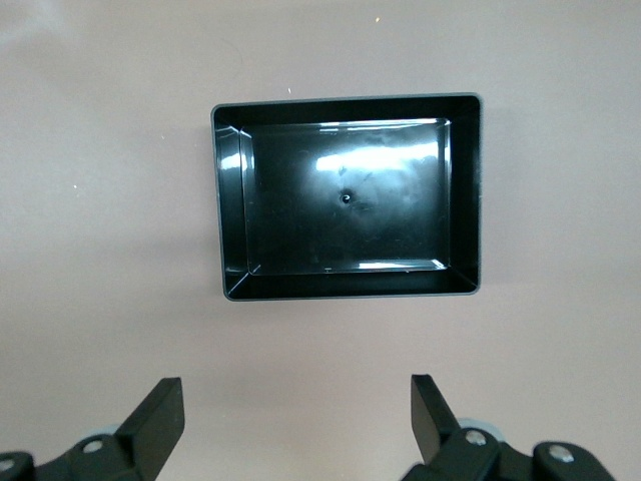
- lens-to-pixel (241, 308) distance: 59 centimeters
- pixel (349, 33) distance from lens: 53 centimeters
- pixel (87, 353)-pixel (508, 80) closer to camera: Pixel (508, 80)
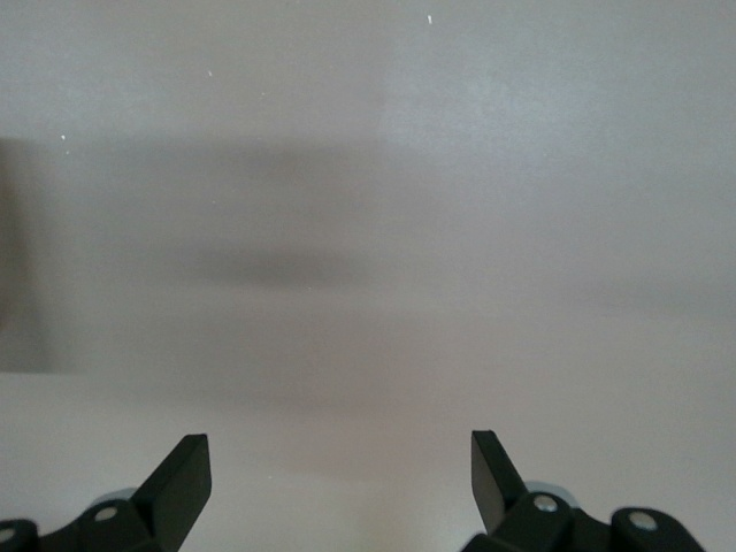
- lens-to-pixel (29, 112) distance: 41 centimeters
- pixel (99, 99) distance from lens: 40 centimeters
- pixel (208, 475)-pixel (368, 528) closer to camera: Pixel (208, 475)
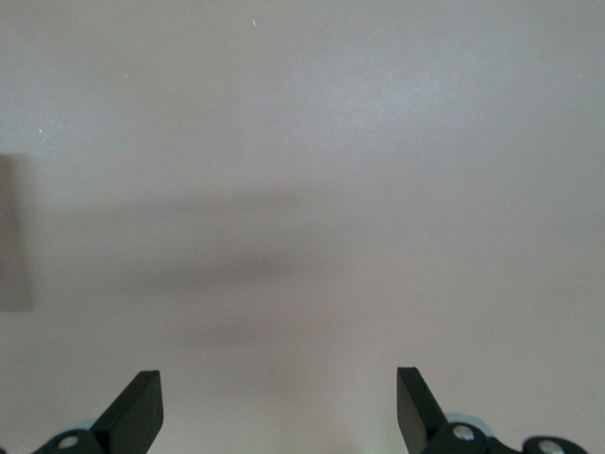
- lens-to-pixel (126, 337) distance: 66 centimeters
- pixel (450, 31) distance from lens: 53 centimeters
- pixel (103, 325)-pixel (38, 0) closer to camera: Pixel (38, 0)
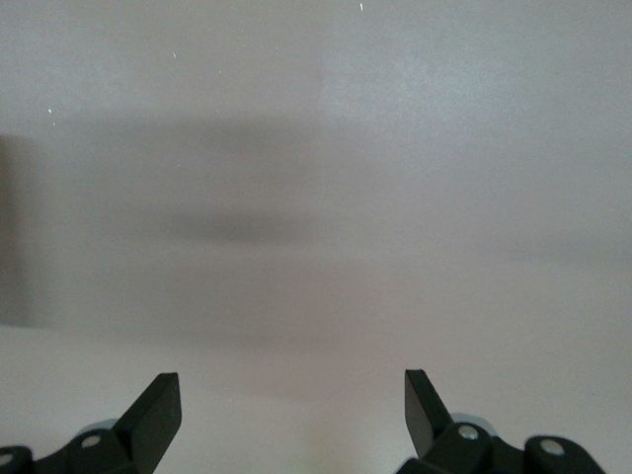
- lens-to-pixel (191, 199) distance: 44 centimeters
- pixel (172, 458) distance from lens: 57 centimeters
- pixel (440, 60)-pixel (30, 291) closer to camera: Pixel (440, 60)
